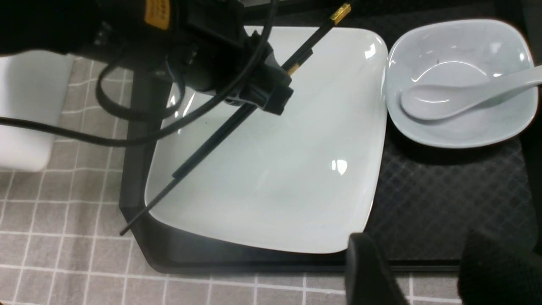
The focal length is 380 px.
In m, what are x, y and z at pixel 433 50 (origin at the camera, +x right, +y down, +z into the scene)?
(0.153, -0.108, 0.381)

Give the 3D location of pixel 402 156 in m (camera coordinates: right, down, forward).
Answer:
(0.121, -0.003, 0.378)

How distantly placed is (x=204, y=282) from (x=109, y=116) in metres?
0.240

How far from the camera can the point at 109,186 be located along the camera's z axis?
0.454 meters

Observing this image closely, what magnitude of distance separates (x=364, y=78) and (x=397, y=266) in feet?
0.620

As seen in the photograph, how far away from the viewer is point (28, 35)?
0.183 metres

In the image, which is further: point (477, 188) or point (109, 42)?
point (477, 188)

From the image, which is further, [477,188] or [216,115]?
[216,115]

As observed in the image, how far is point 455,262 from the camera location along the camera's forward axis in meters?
0.343

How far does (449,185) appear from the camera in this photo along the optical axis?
360 millimetres

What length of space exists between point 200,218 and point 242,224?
0.151ft

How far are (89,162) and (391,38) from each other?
1.242 feet

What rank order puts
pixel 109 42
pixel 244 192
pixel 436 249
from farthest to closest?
pixel 244 192
pixel 436 249
pixel 109 42

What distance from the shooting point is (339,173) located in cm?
38.4

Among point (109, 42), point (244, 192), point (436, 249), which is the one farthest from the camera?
point (244, 192)

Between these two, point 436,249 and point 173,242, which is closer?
point 436,249

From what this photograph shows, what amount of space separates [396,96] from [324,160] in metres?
0.093

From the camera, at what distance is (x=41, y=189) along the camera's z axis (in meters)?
0.477

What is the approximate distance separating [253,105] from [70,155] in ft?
1.009

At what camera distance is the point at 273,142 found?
0.410 metres

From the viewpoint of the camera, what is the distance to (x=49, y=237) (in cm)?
45.6

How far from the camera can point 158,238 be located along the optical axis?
41.4cm

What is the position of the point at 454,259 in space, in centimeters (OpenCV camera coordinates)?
(15.6, 8.9, 34.4)
